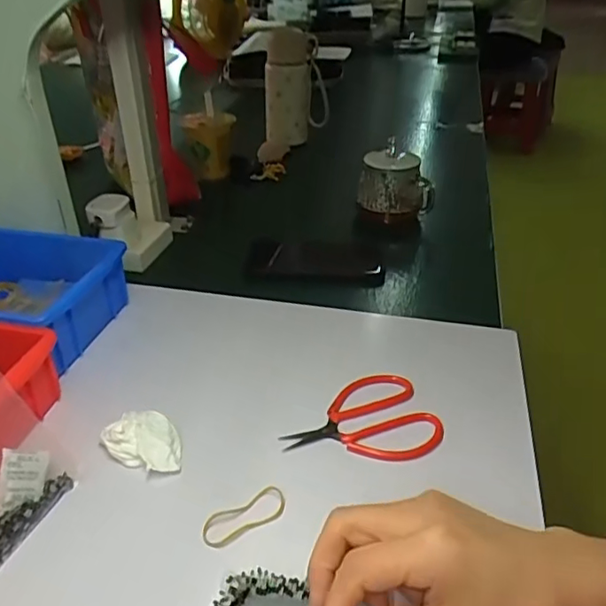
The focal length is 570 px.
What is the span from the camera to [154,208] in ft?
2.441

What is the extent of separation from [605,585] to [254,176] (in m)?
0.768

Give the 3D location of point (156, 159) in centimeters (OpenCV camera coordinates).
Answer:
(-18.7, -18.3, 72.6)

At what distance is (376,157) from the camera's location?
75.6 centimetres

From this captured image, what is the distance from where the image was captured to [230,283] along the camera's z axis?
0.676 meters

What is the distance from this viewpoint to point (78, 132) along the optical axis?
1.165 meters

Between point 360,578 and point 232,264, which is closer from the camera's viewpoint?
point 360,578

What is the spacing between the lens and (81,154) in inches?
39.63

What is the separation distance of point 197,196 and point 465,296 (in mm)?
427

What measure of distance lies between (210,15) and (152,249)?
122.5 cm

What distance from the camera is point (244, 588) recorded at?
30.1 cm

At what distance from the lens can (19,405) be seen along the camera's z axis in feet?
1.200

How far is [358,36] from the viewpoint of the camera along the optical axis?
1640mm

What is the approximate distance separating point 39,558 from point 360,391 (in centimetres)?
24.8

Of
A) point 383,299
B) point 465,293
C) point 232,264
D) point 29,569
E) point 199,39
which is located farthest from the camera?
point 199,39

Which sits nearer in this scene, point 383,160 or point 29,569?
point 29,569

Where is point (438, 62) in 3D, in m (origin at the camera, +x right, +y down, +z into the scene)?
(0.401, -0.714, 1.685)

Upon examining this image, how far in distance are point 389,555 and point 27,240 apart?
1.536ft

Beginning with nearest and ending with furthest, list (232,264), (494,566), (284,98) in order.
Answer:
(494,566) < (232,264) < (284,98)

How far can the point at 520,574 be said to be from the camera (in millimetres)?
268

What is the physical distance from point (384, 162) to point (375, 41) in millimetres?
1065

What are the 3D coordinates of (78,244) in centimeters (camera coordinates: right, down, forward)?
(-21.5, -5.6, 54.4)

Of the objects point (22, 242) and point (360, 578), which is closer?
point (360, 578)
